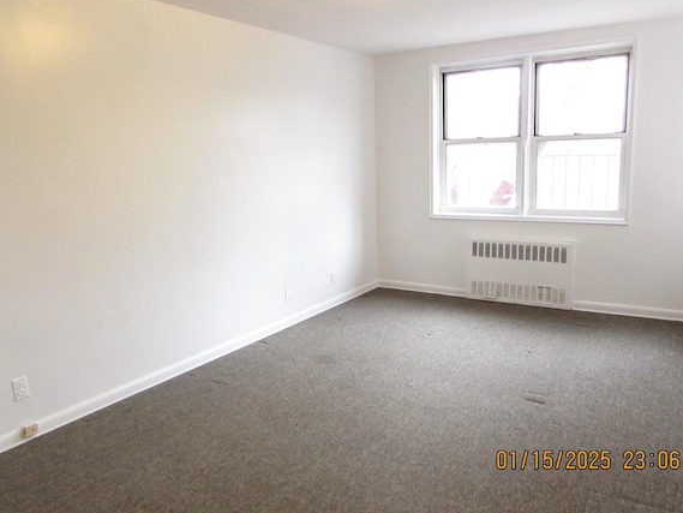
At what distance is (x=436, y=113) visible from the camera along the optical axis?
5140 mm

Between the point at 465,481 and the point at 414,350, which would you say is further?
the point at 414,350

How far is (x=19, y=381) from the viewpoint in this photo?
2.67 m

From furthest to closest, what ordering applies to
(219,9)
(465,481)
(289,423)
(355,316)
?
(355,316)
(219,9)
(289,423)
(465,481)

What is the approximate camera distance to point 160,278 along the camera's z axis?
10.9 ft

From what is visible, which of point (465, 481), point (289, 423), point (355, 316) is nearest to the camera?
point (465, 481)

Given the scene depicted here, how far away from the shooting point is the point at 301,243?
14.9ft

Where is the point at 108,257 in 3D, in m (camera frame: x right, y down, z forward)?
(-1.38, 0.01, 3.02)

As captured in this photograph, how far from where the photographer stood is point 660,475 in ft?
7.35

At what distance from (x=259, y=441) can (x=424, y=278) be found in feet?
10.4

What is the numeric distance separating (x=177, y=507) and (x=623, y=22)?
461 centimetres

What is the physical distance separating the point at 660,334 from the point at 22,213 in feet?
14.5

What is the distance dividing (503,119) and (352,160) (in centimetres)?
152

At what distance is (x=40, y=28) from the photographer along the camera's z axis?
261cm

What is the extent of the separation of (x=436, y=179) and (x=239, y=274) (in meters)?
2.41

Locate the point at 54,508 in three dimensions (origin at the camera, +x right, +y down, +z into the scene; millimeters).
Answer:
(-1214, 1067, 2166)

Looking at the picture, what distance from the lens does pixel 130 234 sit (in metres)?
3.13

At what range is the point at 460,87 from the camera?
508 cm

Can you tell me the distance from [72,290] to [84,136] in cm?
86

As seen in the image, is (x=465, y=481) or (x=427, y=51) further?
(x=427, y=51)

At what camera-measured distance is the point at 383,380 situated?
130 inches

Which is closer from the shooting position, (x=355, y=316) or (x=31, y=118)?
(x=31, y=118)

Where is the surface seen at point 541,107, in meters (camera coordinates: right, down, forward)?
(1.87, -1.39, 4.69)
